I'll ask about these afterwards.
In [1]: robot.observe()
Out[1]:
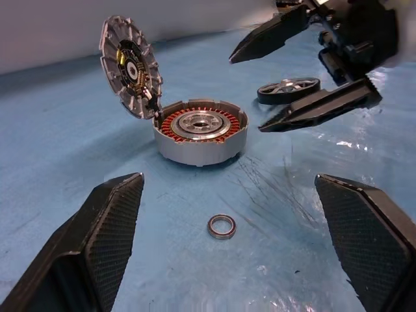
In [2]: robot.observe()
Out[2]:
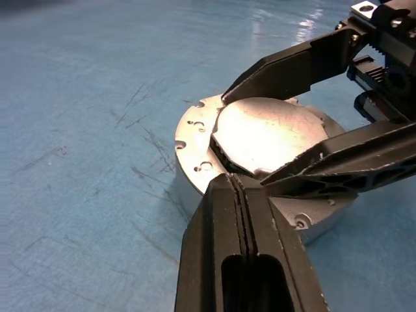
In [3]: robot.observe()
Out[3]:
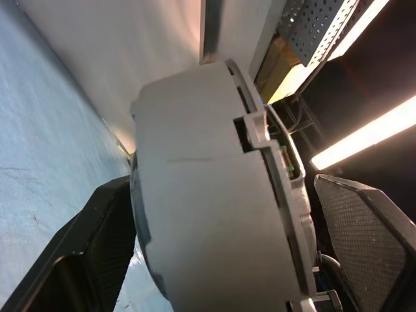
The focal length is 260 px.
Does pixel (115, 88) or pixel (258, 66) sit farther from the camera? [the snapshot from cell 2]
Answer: Pixel (115, 88)
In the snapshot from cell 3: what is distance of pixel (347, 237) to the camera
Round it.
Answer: 0.08 m
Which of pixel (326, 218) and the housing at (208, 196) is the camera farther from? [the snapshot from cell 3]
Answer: Pixel (326, 218)
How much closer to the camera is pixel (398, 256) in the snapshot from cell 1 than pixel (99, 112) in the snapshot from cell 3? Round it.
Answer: 0.76 m
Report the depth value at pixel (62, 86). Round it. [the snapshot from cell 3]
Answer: 0.64 m
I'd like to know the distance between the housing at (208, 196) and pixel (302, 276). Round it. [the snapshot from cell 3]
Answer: 0.03 m
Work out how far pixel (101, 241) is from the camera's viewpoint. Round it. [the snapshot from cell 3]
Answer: 0.07 m
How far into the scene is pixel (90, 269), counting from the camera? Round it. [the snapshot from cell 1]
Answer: 0.06 m
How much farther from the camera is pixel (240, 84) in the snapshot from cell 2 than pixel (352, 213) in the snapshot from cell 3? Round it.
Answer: 0.06 m
